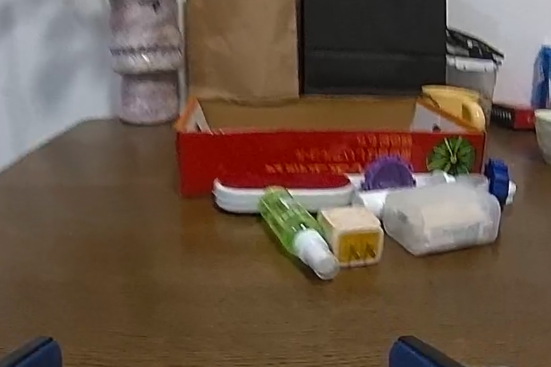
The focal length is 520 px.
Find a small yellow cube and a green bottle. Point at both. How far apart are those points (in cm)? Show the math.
Small yellow cube: at (350, 228), depth ≈ 37.3 cm
Green bottle: at (284, 216), depth ≈ 40.6 cm
Offset in the image plane ≈ 4.6 cm
Depth offset = 40.6 − 37.3 = 3.3 cm
Straight-line distance = √(offset in the image plane² + depth offset²) = √(4.6² + 3.3²) = 5.7 cm
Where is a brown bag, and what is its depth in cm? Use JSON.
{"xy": [238, 20], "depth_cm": 88.8}
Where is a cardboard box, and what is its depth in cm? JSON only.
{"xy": [311, 135], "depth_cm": 50.4}
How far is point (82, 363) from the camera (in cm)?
28.4
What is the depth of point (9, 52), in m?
1.00
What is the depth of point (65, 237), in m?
0.45
